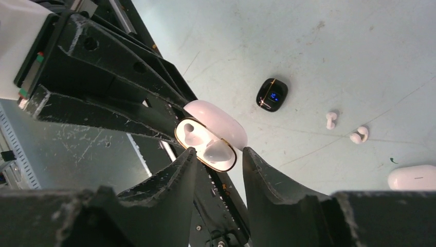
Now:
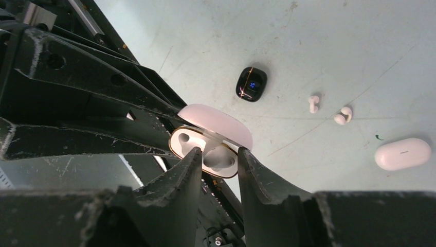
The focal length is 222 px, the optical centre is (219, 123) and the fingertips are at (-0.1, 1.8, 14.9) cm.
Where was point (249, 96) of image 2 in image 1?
[268, 106]
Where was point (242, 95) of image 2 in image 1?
[262, 104]
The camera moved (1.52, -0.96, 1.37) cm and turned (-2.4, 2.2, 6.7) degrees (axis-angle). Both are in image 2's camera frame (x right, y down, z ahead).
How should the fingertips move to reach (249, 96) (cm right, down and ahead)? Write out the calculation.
In image 1: (268, 106)
Lens distortion: small
Without the rotation = (268, 106) rotated by (2.4, -2.2, -6.7) degrees = (257, 92)
Shift in x = 257 - 249 = 8 px, too small to triangulate
Estimated depth ≈ 35.6 cm
Right of the camera = (x - centre x) · depth / focal length = (249 - 219) · 35.6 / 222 = 4.8 cm
Down from the camera = (y - centre y) · depth / focal length = (96 - 123) · 35.6 / 222 = -4.3 cm
From the fingertips = (right, down, depth) - fingertips = (4.8, -4.3, 35.6) - (-0.1, 1.8, 14.9) = (4.9, -6.1, 20.7) cm
Between the fingers? no
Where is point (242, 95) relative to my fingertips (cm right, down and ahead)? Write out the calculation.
In image 1: (262, 104)
Lens distortion: small
Without the rotation = (262, 104) rotated by (2.4, -2.2, -6.7) degrees = (250, 90)
Shift in x = 250 - 242 = 8 px, too small to triangulate
Estimated depth ≈ 35.8 cm
Right of the camera = (x - centre x) · depth / focal length = (242 - 219) · 35.8 / 222 = 3.7 cm
Down from the camera = (y - centre y) · depth / focal length = (95 - 123) · 35.8 / 222 = -4.5 cm
From the fingertips = (right, down, depth) - fingertips = (3.7, -4.5, 35.8) - (-0.1, 1.8, 14.9) = (3.8, -6.3, 20.9) cm
Between the fingers? no
